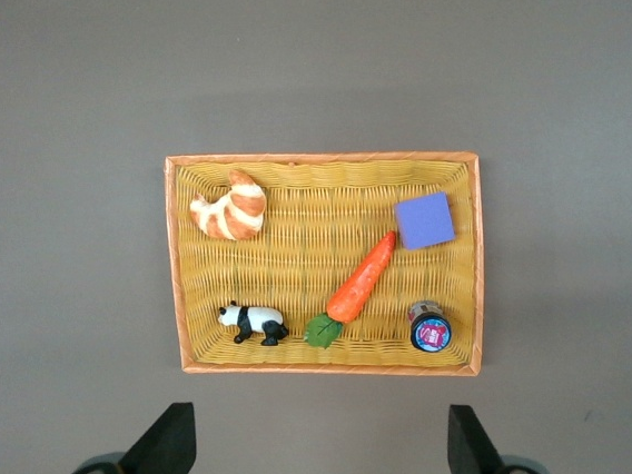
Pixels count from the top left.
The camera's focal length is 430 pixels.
> Does the end effector need a leftward or rightward shift to align with the croissant? Format: JSON
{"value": "left"}
> tcp to the croissant along the approach axis, how far
(Unit: cm) Format: JSON
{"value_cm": 40.4}
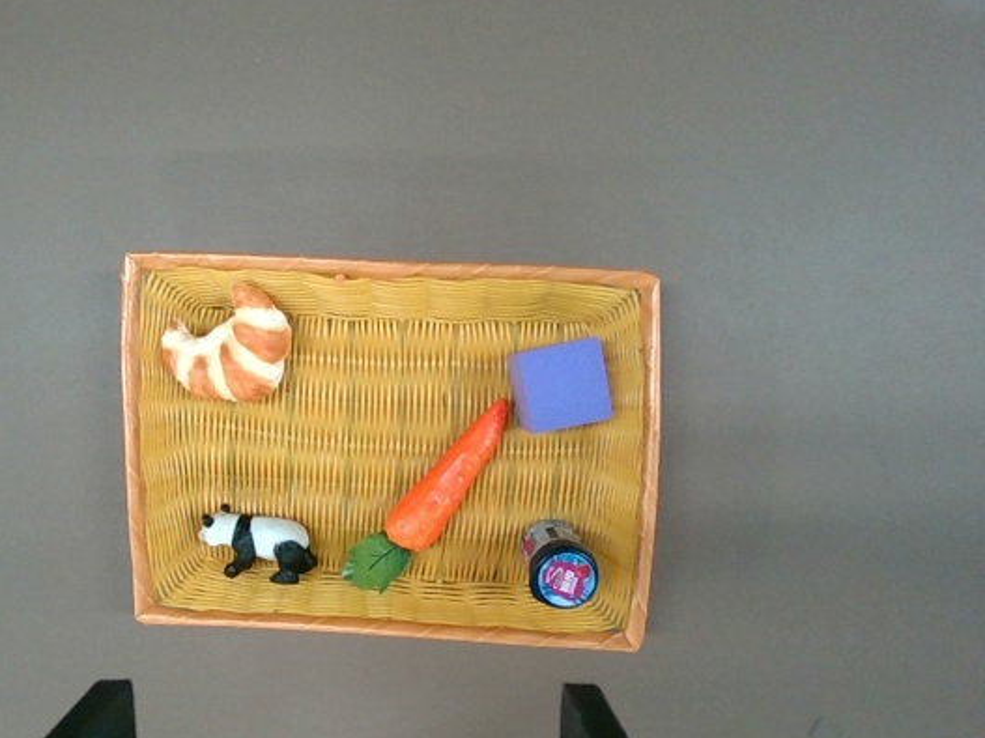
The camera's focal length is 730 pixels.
> Does the end effector need a leftward or rightward shift to align with the yellow woven tray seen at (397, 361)? Format: JSON
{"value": "right"}
> tcp to the croissant along the approach axis, how far
(Unit: cm) Format: JSON
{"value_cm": 39.7}
